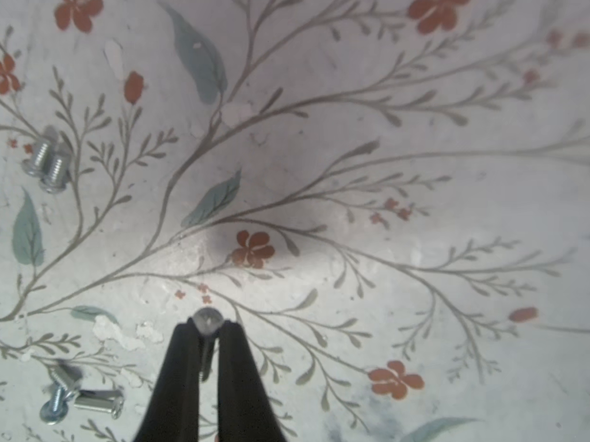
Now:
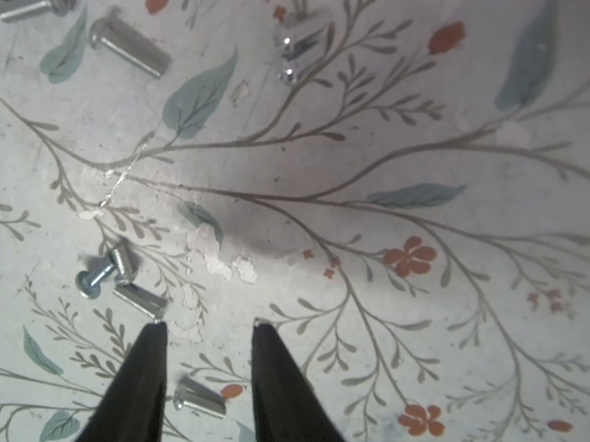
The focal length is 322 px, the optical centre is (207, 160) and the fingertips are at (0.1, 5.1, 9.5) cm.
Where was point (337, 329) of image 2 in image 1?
[252, 340]
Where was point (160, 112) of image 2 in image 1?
[14, 258]
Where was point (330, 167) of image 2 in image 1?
[140, 222]
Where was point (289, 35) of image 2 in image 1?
[38, 159]
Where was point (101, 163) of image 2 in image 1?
[7, 315]
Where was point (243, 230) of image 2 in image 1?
[124, 304]
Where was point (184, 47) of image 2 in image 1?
out of view
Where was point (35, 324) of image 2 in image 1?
out of view
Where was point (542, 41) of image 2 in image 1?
[194, 42]
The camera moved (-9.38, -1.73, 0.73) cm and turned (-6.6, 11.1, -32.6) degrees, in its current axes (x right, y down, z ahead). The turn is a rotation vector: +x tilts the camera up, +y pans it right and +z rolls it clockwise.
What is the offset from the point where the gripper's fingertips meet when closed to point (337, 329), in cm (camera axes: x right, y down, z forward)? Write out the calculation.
Same point in image 1: (252, 340)
Lens distortion: small
With the camera's turn undone = (252, 340) rotated by (6.6, -11.1, 32.6) degrees = (101, 278)
Disparity in x = 101 - 337 = -236 px
Pixels from centre = 101 - 207 = -106 px
Depth = (focal length * move right - pixels from centre * move ahead) / disparity = (322 * (-9.38) - (-106) * 0.73) / (-236) = (-3020.36 - (-77.38)) / (-236) = -2942.98 / (-236) = 12.5 cm
Right of the camera ~ 5.1 cm
Down from the camera ~ 6.1 cm
From the fingertips = (right, down, depth) - fingertips = (5.1, 6.1, 12.5) - (0.1, 5.1, 9.5) = (5.0, 1.0, 3.0) cm
Between the fingers? no
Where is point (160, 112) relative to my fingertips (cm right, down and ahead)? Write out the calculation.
Same point in image 1: (14, 258)
Lens distortion: small
With the camera's turn undone = (14, 258) rotated by (6.6, -11.1, 32.6) degrees = (-95, 78)
Disparity in x = -95 - 160 = -255 px
Pixels from centre = -95 - 207 = -302 px
Depth = (focal length * move right - pixels from centre * move ahead) / disparity = (322 * (-9.38) - (-302) * 0.73) / (-255) = (-3020.36 - (-220.46)) / (-255) = -2799.9 / (-255) = 11.0 cm
Right of the camera = (x - centre x) * depth / focal length = (160 - 207) * 11.0 / 322 = -1.6 cm
Down from the camera = (y - centre y) * depth / focal length = (112 - 160) * 11.0 / 322 = -1.6 cm
From the fingertips = (right, down, depth) - fingertips = (-1.6, -1.6, 11.0) - (0.1, 5.1, 9.5) = (-1.7, -6.7, 1.5) cm
Between the fingers? no
